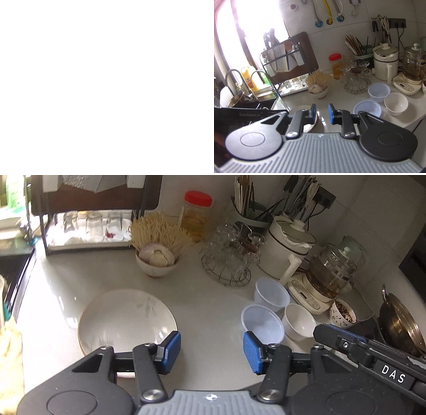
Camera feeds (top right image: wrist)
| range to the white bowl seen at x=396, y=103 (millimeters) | 351 |
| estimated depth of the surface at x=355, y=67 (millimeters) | 532 |
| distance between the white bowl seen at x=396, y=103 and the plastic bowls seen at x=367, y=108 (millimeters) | 151 |
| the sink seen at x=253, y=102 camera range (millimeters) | 823 |
